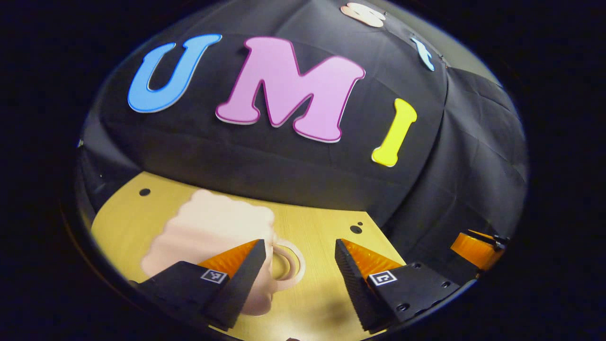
What's the camera's distance to the surface at 417,126 in millimeters? Tell me briefly.

Looks like 525 mm.

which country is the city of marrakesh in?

marrakesh is in morocco.

Which of the two, the black cloth wall near 284,166 or the surface at 347,228, is further from the camera? Tell me briefly.

Looks like the surface at 347,228.

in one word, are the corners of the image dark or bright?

dark

Need depth of the wooden tabletop near 326,232 from the camera. Answer in millimeters. Tell me briefly.

Maybe 533 mm.

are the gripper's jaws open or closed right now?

they're open, with a clear gap between them.

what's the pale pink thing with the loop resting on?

it's on a light yellowish-brown board that looks like wood.

